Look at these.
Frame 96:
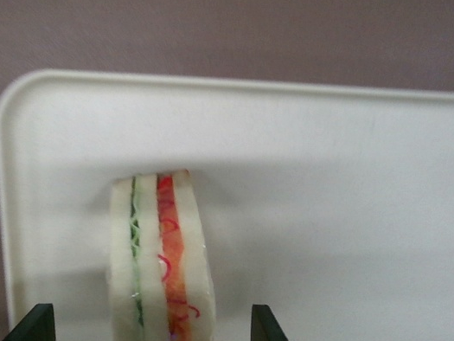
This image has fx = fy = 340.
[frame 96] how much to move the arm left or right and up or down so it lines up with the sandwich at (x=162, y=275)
0.4 cm to the right, then 2.0 cm up
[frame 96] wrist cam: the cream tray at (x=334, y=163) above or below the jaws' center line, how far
6.8 cm up
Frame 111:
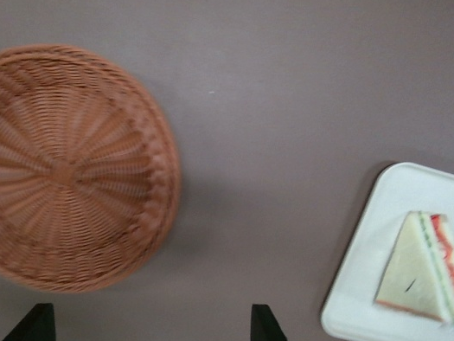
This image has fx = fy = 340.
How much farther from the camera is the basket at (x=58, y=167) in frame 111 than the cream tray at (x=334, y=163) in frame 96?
20.9 cm
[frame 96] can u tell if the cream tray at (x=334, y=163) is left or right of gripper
right
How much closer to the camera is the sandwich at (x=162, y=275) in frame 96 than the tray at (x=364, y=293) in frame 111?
32.5 cm
